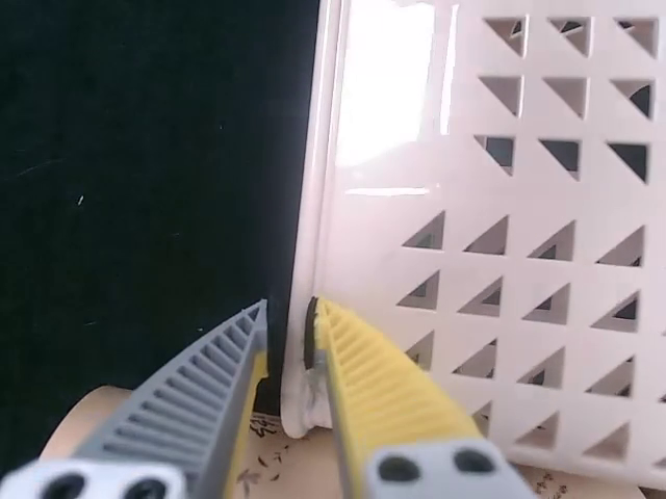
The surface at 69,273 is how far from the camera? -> 17.2 cm.
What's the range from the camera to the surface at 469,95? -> 13.3 cm.
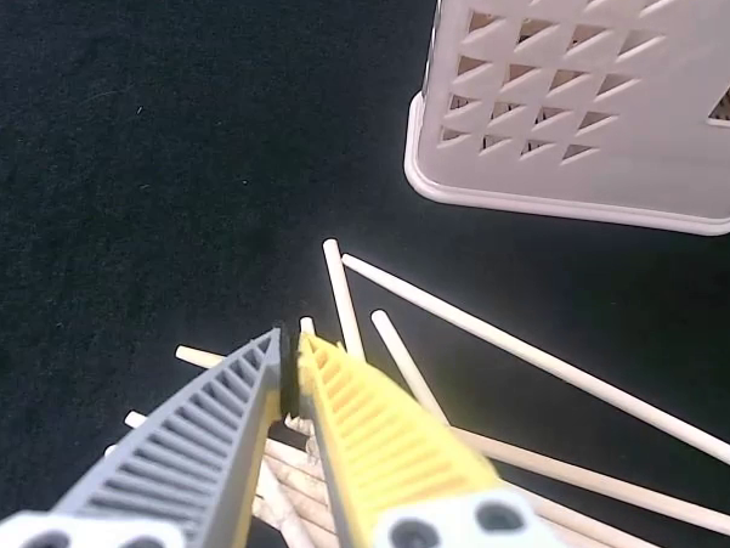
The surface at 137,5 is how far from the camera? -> 29.9 cm.
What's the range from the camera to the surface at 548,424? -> 19.1 cm.
